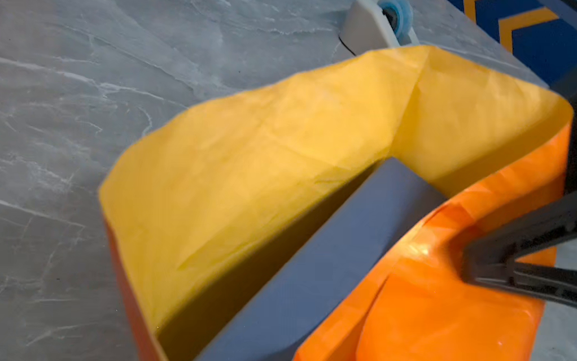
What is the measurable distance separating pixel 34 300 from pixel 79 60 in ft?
0.705

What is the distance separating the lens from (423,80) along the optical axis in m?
0.154

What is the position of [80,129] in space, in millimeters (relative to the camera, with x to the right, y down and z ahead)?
(-160, -34, 307)

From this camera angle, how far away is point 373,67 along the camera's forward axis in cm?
14.9

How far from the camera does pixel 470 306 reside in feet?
0.406

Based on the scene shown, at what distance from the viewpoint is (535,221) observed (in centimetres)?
11.5

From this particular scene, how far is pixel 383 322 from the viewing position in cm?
11.2

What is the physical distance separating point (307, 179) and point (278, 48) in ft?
1.064

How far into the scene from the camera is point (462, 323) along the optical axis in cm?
11.9

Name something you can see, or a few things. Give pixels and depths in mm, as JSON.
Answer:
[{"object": "navy gift box", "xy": [300, 300], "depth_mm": 115}]

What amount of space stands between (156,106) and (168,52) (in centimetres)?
7.6

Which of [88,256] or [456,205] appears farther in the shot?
[88,256]

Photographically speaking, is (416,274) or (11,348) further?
(11,348)

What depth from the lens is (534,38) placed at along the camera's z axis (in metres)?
0.611

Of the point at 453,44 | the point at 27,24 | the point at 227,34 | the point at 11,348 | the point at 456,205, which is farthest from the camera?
the point at 453,44

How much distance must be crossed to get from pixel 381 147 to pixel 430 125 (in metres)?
0.021

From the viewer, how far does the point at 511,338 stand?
0.119 m

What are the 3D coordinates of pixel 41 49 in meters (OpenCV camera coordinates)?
(-0.212, -0.102, 0.353)
